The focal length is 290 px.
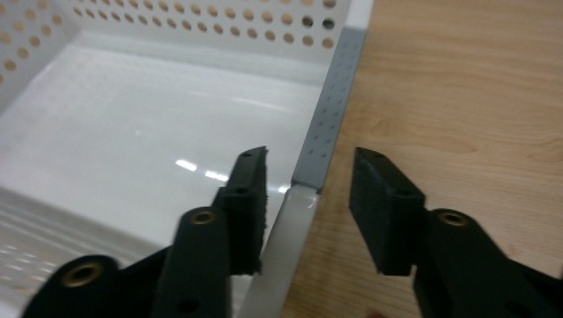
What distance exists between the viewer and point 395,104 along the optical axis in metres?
0.202

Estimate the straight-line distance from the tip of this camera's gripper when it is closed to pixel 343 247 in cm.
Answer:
6.8

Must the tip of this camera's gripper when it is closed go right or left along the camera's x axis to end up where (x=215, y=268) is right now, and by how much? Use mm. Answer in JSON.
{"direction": "left", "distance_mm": 21}

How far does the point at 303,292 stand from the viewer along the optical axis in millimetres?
152

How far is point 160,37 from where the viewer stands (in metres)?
0.251

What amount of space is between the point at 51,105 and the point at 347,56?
249mm

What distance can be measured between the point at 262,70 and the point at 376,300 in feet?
0.581

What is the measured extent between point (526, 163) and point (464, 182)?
4.0 cm

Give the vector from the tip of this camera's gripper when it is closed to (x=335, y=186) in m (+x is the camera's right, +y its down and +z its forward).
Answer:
(0.025, 0.008, 0.065)

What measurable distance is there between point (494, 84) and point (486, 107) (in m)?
0.023

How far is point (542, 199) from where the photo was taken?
160 millimetres

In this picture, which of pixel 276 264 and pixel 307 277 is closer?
pixel 276 264

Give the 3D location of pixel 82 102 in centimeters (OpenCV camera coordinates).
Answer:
(-16.3, -4.7, 23.6)

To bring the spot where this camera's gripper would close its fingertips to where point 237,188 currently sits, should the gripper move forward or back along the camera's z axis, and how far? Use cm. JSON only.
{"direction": "back", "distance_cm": 3.4}

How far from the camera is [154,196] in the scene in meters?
0.188

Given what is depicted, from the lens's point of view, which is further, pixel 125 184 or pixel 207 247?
pixel 125 184

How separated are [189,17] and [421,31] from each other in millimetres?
187

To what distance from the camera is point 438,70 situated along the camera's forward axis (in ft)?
0.691

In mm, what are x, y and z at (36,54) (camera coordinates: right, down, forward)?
(-214, -92, 251)

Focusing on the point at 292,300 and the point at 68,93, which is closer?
the point at 292,300

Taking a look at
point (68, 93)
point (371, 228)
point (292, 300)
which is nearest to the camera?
point (371, 228)

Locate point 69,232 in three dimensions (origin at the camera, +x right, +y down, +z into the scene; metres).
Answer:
(-0.134, 0.046, 0.182)

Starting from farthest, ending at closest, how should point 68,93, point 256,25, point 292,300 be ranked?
1. point 68,93
2. point 256,25
3. point 292,300

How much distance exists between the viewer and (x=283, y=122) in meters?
0.205

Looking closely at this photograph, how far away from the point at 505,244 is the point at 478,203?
0.024 meters

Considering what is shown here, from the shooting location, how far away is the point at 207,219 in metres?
0.072

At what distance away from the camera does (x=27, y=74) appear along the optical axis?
0.250m
